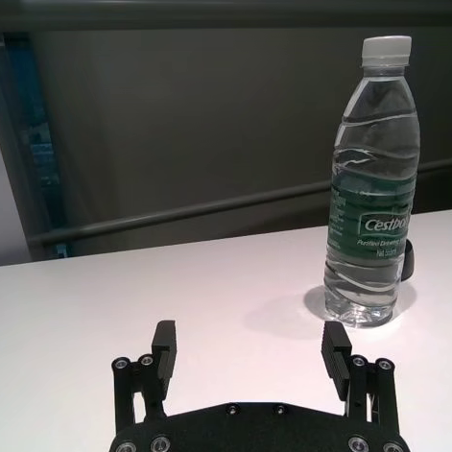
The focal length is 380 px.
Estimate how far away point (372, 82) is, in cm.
26.2
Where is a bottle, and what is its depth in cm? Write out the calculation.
Location: (377, 138)
Edges: (353, 325), (392, 37)
Size in pixels = √((392 - 353)² + (325 - 37)²) = 291 px
Physical size ≈ 22.1 cm
Depth = focal length × physical size / size in pixels = 380 × 22.1 / 291 = 28.9 cm
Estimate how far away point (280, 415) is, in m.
0.104
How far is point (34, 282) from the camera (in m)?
0.426
